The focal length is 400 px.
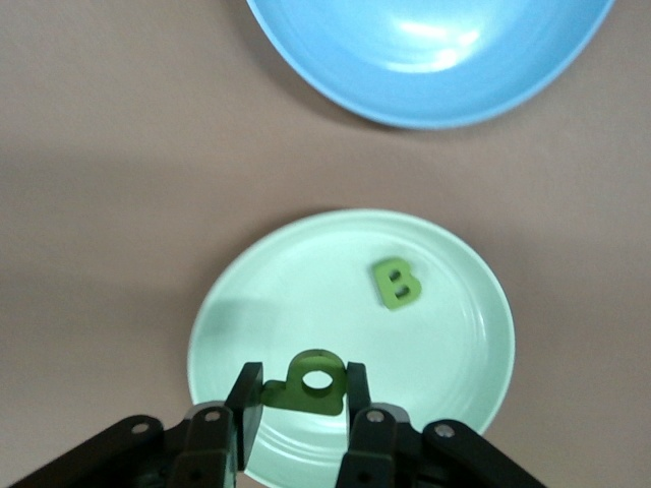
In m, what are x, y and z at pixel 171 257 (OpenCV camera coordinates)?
(-0.092, 0.006, 0.231)

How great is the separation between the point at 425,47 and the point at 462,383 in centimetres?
20.8

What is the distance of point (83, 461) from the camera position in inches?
3.73

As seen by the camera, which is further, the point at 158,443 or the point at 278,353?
the point at 278,353

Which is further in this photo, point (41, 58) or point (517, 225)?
point (517, 225)

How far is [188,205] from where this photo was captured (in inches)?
8.82

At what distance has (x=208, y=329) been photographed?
22.2 cm

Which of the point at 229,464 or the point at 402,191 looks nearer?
the point at 229,464

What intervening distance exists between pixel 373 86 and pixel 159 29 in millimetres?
114

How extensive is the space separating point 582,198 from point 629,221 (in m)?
0.04

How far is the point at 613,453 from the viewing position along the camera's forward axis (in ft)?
1.00

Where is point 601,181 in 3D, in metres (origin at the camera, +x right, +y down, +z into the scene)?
(0.172, -0.042, 0.246)

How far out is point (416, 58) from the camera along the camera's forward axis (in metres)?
0.21

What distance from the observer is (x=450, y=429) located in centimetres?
10.8

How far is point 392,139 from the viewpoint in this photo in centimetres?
22.7

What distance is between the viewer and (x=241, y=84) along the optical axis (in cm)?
21.1

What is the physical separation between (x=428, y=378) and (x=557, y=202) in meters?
0.14
